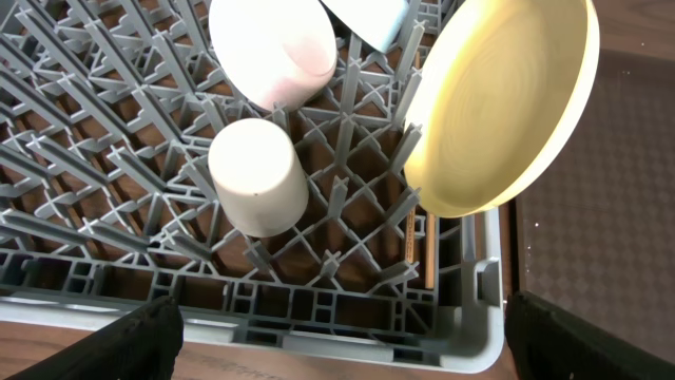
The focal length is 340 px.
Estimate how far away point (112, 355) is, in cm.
6.7
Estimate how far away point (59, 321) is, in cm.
19.3
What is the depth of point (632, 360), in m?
0.057
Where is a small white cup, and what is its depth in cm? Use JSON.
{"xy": [254, 163], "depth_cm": 22.5}
